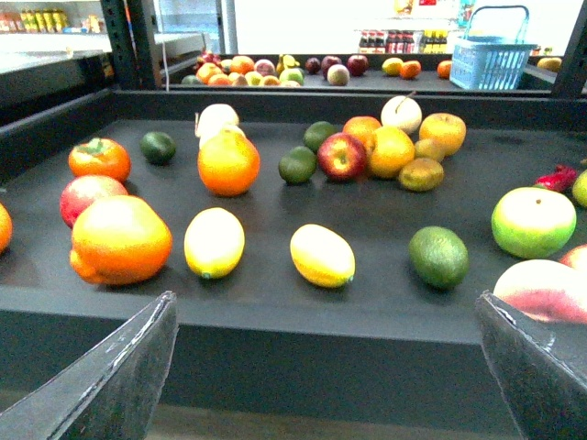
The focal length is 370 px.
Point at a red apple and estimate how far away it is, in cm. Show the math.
Position in the image: (341, 153)
Edges: (330, 137), (354, 177)
Apparent span = sqrt((354 - 330)**2 + (177 - 137)**2) = 47 px
Actual span ~ 8.3 cm
Depth = focal length * actual span / apparent span = 370 * 8.3 / 47 = 65.3 cm
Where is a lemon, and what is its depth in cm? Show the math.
Position in the image: (215, 234)
Edges: (184, 242), (244, 242)
Apparent span = 244 - 184 = 60 px
Actual span ~ 6.4 cm
Depth = focal length * actual span / apparent span = 370 * 6.4 / 60 = 39.5 cm
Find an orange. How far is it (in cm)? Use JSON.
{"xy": [121, 240], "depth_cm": 35.4}
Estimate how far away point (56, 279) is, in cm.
40.6
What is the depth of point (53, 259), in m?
0.438
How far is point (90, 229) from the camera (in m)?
0.350
